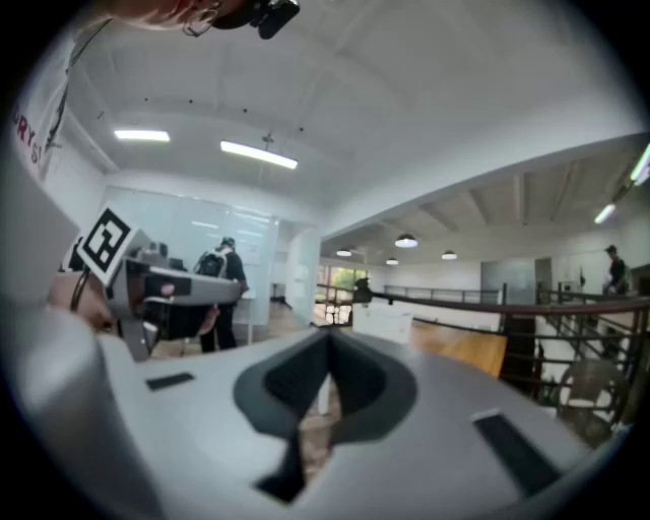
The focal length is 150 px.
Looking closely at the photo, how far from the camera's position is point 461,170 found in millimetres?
885

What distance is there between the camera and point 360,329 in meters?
0.98
